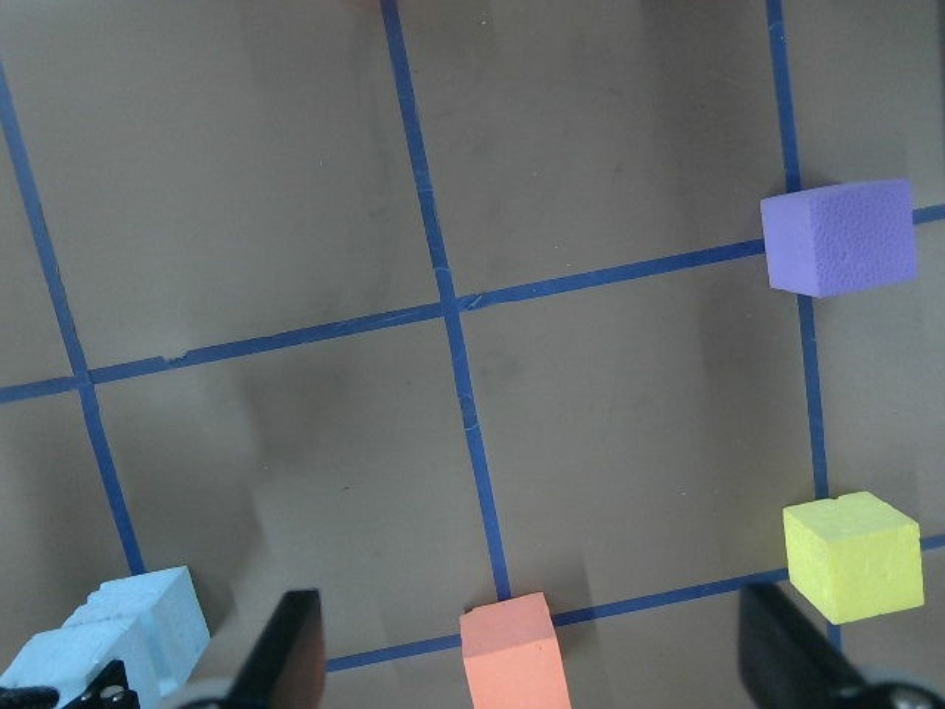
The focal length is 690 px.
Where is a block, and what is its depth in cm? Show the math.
Location: (837, 240)
Edge pixels: (834, 186), (845, 291)
Size in the image = √((845 − 834)² + (291 − 186)²) = 106 px
Actual size ≈ 6.0 cm
Distance = focal length × actual size / size in the image = 690 × 6.0 / 106 = 39.1 cm
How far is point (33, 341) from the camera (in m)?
0.443
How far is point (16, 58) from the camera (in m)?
0.412
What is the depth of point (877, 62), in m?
0.437
